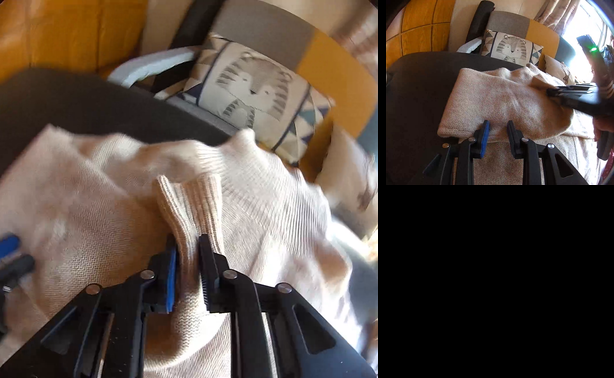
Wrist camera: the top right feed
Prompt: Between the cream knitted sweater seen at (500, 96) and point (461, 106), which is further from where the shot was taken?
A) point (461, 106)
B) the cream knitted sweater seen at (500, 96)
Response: B

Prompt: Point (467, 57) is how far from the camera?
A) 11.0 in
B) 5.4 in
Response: A

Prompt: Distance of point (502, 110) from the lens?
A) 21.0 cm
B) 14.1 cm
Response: B

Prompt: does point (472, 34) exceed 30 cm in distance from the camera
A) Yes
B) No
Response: A

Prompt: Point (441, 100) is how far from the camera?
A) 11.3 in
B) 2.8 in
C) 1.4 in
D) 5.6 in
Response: D

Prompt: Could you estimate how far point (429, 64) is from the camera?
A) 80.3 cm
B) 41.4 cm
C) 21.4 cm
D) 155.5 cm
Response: C

